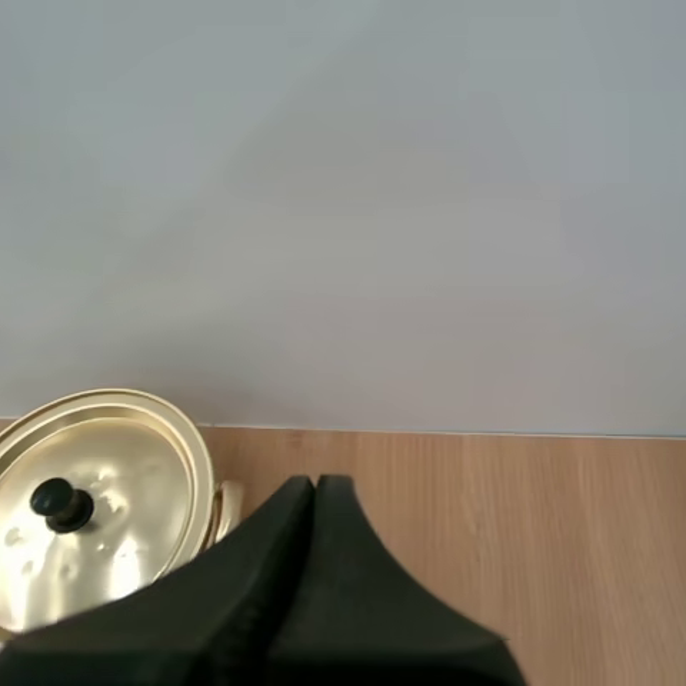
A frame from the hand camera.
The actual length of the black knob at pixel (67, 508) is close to 34 millimetres.
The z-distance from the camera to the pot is 340 millimetres.
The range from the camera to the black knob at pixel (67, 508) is 312 millimetres.
